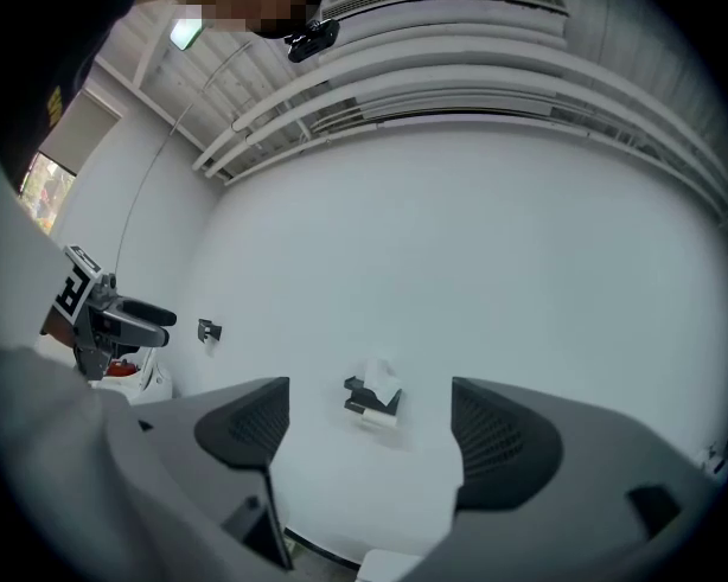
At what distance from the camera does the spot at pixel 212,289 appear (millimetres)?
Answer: I'd say 1106 mm.
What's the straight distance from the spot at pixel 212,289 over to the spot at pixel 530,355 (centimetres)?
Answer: They're about 178.1 cm apart.
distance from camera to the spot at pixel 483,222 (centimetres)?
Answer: Somewhere near 57.4 cm.
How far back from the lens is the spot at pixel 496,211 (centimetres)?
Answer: I'd estimate 56.5 cm.
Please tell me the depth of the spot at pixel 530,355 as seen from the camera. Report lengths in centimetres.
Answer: It's about 40.5 cm away.
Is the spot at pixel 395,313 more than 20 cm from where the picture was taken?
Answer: yep
